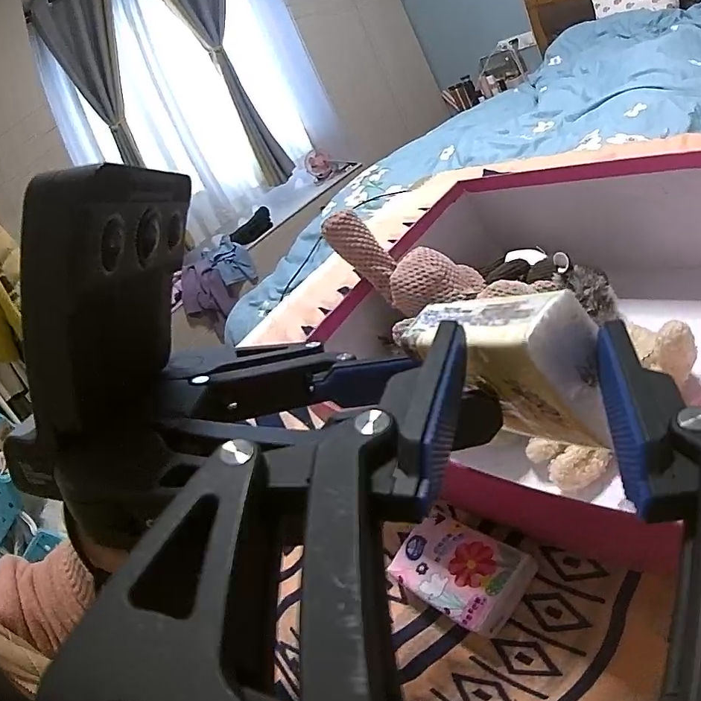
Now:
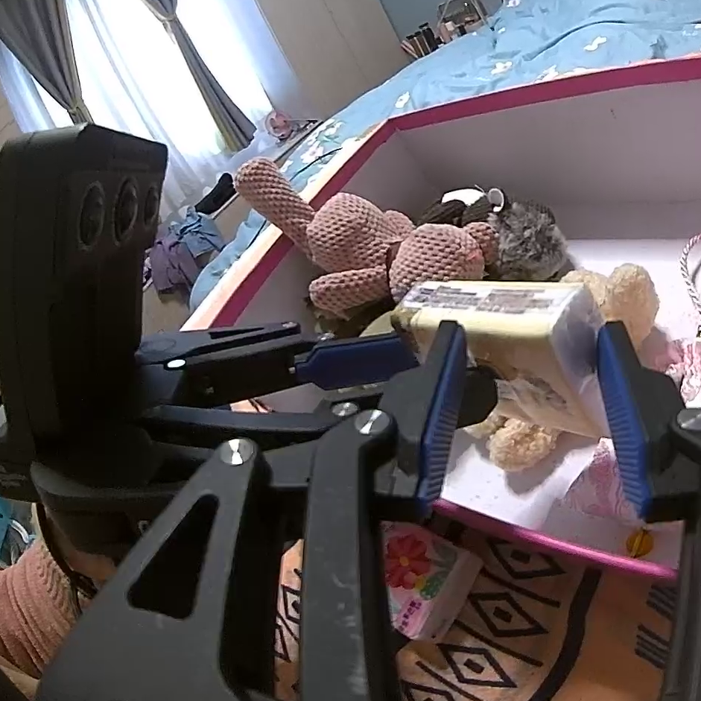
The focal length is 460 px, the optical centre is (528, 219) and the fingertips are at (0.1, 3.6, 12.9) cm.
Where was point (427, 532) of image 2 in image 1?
[492, 538]
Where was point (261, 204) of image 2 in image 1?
[346, 251]
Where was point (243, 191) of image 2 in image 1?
[329, 236]
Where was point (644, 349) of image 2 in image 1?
[684, 391]
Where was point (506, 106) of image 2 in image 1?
[571, 180]
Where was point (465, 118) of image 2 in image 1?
[529, 187]
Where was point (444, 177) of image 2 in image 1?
[506, 237]
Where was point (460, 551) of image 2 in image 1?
[522, 555]
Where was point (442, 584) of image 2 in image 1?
[505, 583]
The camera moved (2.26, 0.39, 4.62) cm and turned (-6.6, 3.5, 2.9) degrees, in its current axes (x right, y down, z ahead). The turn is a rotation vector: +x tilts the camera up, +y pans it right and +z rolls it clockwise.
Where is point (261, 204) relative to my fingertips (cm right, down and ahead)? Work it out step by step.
Match in image 1: (346, 251)
Lens distortion: too large to triangulate
Depth by eye ≈ 26.2 cm
Right of the camera ≈ -17.3 cm
Down from the camera ≈ -1.0 cm
From the fingertips = (right, down, depth) - fingertips = (-17.3, -1.0, 26.2) - (0.1, 3.6, 12.9) = (-17.4, -4.6, 13.3) cm
Between the fingers? no
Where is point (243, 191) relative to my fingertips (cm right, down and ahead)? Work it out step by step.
Match in image 1: (329, 236)
Lens distortion: too large to triangulate
Depth by eye ≈ 26.0 cm
Right of the camera ≈ -18.7 cm
Down from the camera ≈ -1.9 cm
From the fingertips = (right, down, depth) - fingertips = (-18.7, -1.9, 26.0) - (0.1, 3.6, 12.9) = (-18.8, -5.5, 13.1) cm
Between the fingers? no
